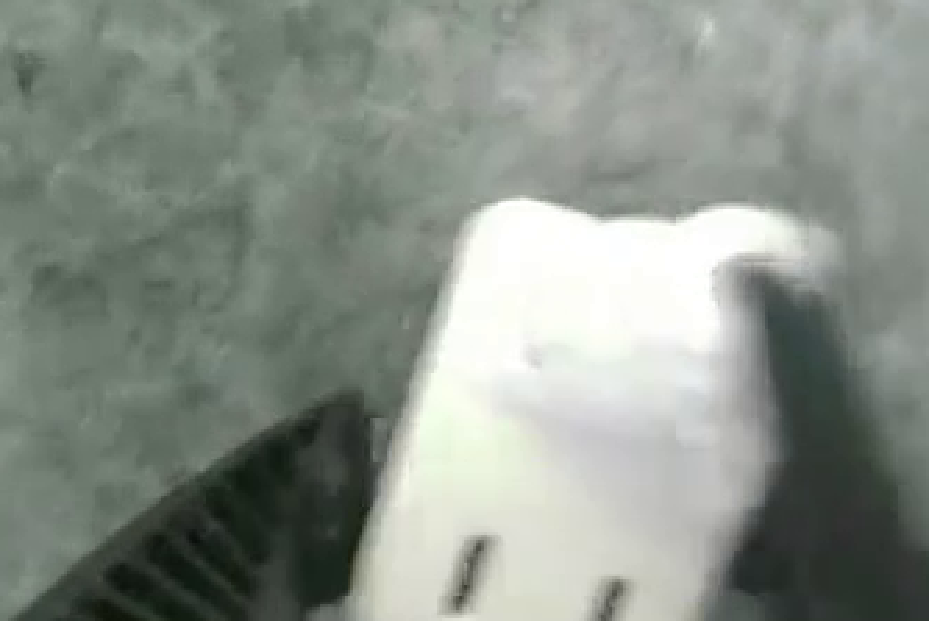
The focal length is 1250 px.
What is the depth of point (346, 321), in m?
0.124
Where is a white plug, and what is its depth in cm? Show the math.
Location: (574, 483)
Endpoints: (391, 462), (721, 572)
Apparent size = sqrt((721 - 391)^2 + (572 - 462)^2) = 348 px
True size ≈ 3.1 cm
Depth = focal length * true size / apparent size = 1250 * 3.1 / 348 = 11.1 cm
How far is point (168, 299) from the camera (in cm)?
12.4
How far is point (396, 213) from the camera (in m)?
0.122
